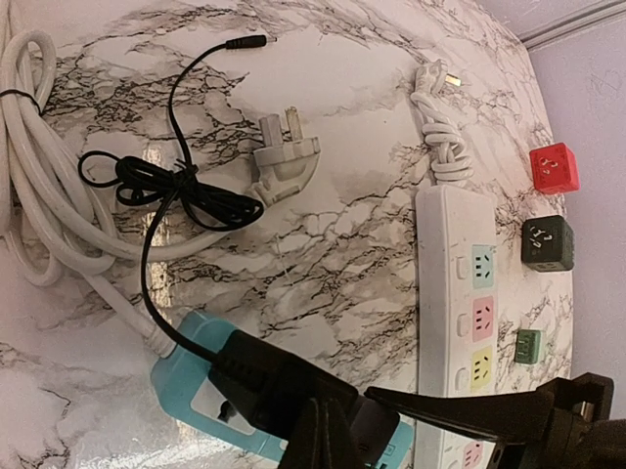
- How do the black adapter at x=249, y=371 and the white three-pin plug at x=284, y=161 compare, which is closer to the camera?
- Looks like the black adapter.
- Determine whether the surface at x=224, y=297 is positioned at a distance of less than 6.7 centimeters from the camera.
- no
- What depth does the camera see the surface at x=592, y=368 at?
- About 46.2 centimeters.
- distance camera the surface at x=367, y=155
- Estimated at 22.4 centimeters.
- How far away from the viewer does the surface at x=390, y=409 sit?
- Somewhere near 13.1 centimeters.
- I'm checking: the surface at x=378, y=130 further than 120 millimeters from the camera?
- yes
